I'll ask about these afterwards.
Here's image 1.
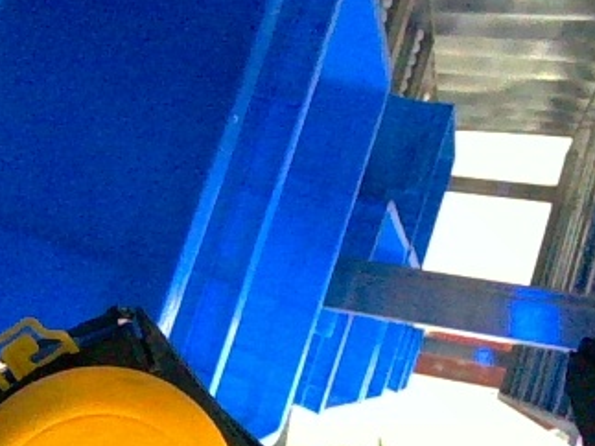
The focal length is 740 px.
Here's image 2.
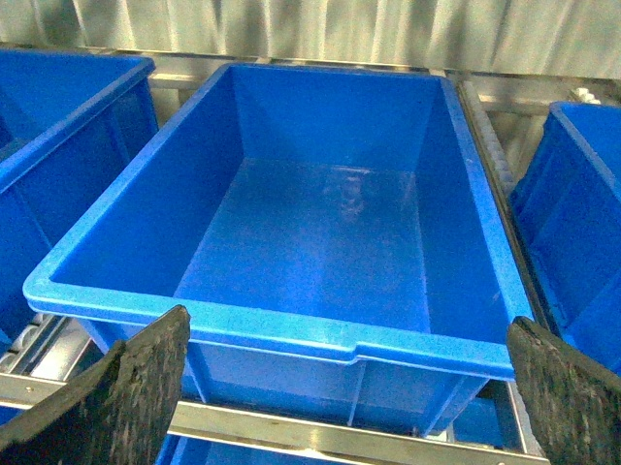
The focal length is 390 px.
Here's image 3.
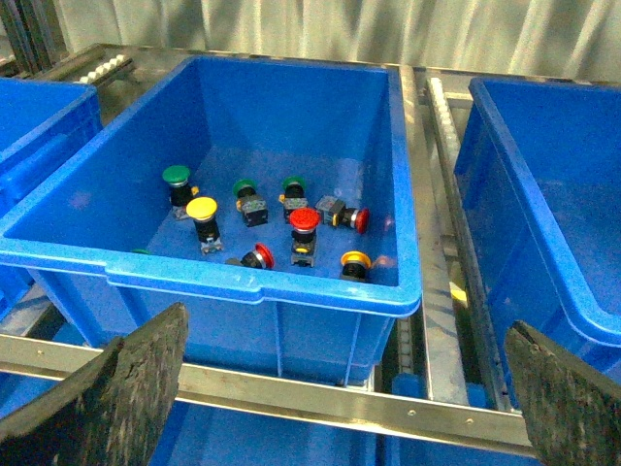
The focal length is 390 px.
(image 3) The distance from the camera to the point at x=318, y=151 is 73 cm.
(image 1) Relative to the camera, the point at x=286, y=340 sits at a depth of 71 cm.
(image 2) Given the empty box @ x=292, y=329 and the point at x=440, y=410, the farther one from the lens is the point at x=440, y=410.
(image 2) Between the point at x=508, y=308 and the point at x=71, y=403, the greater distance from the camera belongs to the point at x=508, y=308.
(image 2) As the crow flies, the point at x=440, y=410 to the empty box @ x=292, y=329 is 15 cm.
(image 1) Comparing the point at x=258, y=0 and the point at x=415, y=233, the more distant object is the point at x=415, y=233.
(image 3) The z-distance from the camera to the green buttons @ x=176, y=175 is 55 cm.
